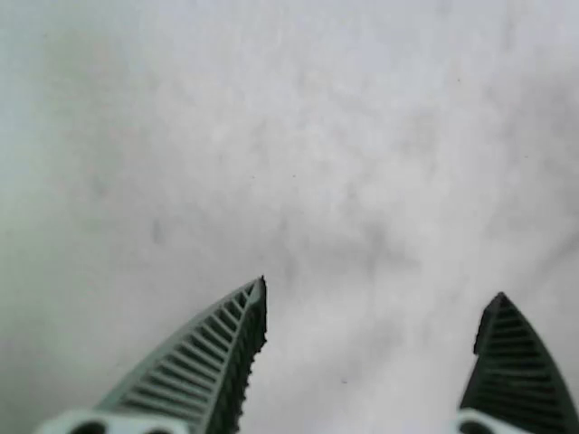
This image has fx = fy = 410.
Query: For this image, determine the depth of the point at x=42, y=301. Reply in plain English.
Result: Looking through the camera, the point at x=42, y=301 is about 6.6 inches away.
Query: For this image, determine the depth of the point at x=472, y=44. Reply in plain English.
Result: Looking through the camera, the point at x=472, y=44 is about 6.0 inches away.
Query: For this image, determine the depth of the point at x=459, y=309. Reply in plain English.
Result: Looking through the camera, the point at x=459, y=309 is about 5.8 inches away.
